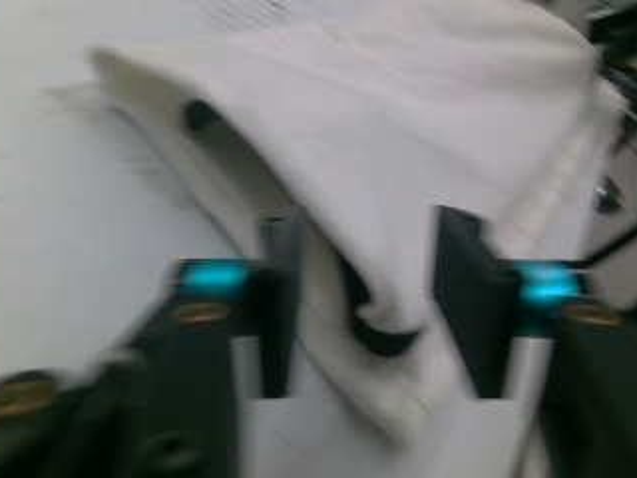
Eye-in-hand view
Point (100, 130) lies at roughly 6.5 inches from the camera.
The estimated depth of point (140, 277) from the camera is 5.3 inches.
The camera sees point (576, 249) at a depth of 9.0 inches.
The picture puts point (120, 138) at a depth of 6.5 inches.
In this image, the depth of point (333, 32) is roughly 10.5 inches.
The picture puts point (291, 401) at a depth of 4.9 inches.
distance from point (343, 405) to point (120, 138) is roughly 5.0 inches
